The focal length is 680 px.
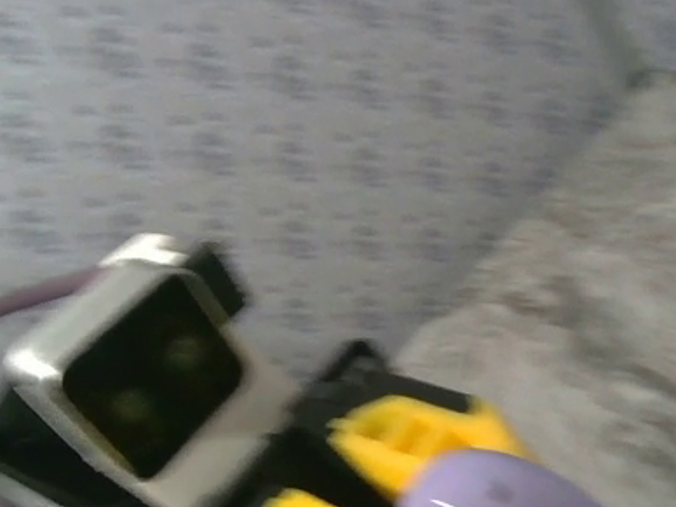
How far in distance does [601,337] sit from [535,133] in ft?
1.196

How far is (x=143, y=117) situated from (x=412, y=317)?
15.09 inches

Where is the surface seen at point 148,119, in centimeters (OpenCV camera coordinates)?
(-18.3, -13.0, 69.9)

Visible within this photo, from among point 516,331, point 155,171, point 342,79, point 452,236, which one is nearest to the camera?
point 516,331

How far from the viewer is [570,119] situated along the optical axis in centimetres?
87.6

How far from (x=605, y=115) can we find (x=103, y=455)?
0.873m

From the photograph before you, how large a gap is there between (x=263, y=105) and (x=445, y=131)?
220mm

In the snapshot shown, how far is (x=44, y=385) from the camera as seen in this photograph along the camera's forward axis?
0.527 ft

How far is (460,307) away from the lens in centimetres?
75.8

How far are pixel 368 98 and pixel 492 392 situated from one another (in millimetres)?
356

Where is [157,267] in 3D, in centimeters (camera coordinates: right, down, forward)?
(-4.5, 0.4, 17.9)

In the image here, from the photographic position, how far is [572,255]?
687 mm

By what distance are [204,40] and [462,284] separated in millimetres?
414

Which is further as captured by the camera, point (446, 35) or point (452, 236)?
point (452, 236)

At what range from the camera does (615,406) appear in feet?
1.687

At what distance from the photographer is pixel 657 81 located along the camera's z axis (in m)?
0.813

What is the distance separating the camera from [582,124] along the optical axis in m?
0.887

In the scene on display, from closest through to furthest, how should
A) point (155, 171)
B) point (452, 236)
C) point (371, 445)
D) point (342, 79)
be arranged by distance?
point (371, 445) → point (155, 171) → point (342, 79) → point (452, 236)

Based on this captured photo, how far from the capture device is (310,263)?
78.7cm

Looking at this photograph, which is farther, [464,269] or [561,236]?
[464,269]

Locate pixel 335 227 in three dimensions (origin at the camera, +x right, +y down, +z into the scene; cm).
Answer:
(-0.1, -2.9, 78.9)

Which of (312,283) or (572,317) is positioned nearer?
(572,317)

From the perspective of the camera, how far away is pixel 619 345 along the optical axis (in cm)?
55.7
